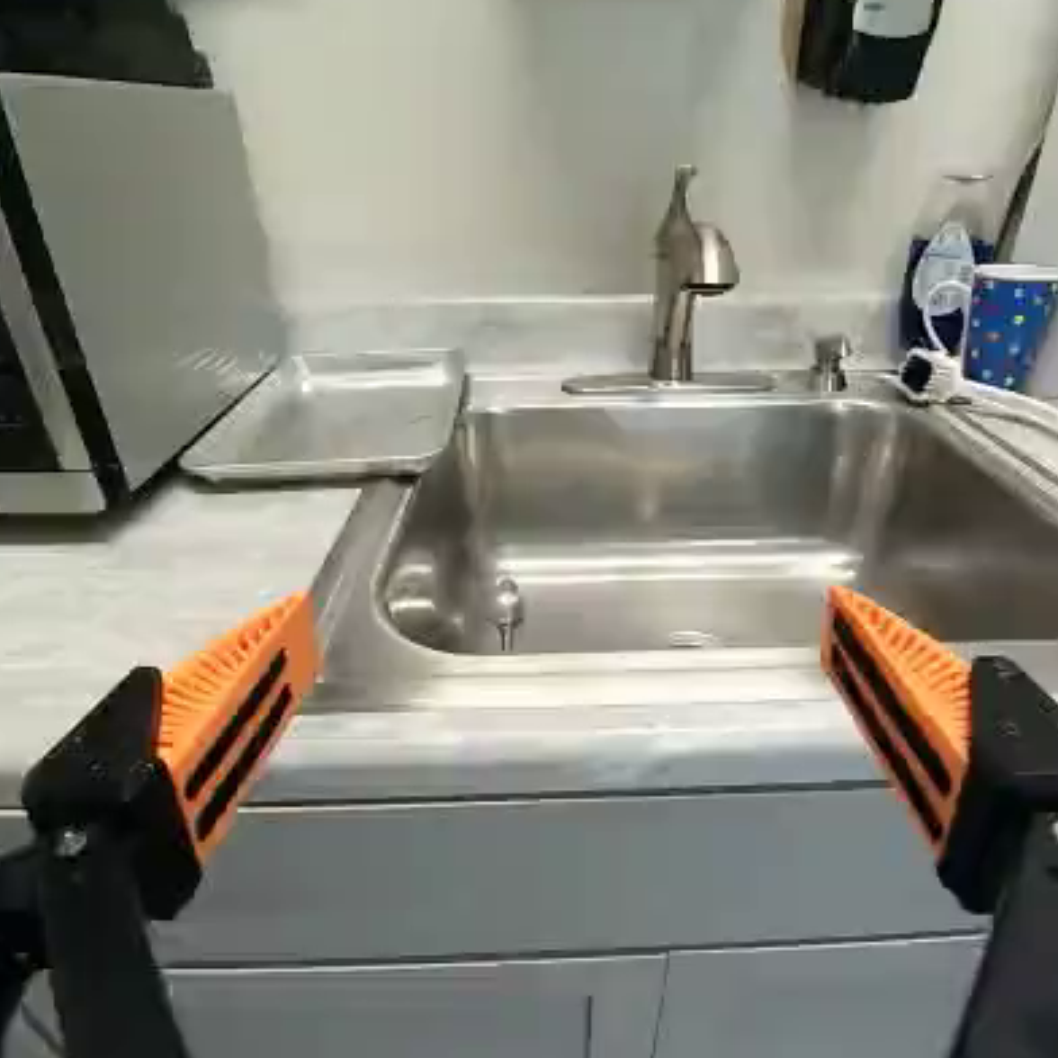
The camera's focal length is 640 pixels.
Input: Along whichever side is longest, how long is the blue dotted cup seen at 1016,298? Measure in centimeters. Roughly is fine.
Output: 13
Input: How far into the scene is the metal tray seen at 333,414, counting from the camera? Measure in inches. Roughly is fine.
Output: 28
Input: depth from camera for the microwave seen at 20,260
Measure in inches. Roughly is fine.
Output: 16
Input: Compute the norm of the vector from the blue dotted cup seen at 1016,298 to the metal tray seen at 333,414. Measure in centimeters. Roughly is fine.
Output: 75
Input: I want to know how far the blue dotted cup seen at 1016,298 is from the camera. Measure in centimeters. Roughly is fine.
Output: 69
